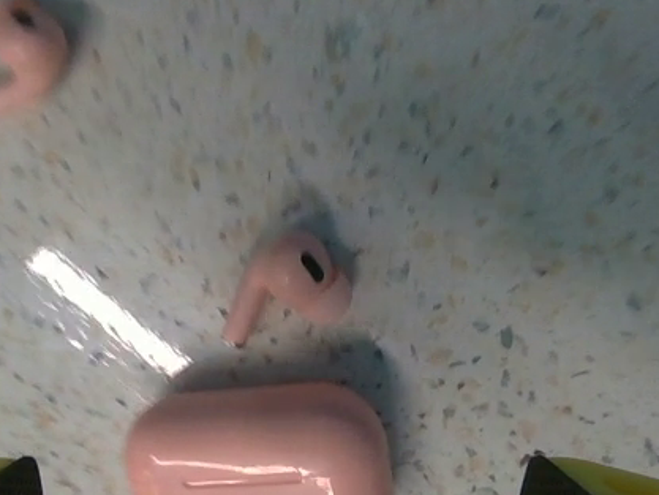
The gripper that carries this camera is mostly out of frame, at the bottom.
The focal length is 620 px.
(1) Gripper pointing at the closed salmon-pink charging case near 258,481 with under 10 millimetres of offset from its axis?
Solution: no
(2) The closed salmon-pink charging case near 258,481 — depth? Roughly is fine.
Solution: 131 millimetres
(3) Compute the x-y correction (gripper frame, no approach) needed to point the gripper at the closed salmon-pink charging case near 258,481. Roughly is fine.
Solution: 4 millimetres to the left and 28 millimetres down
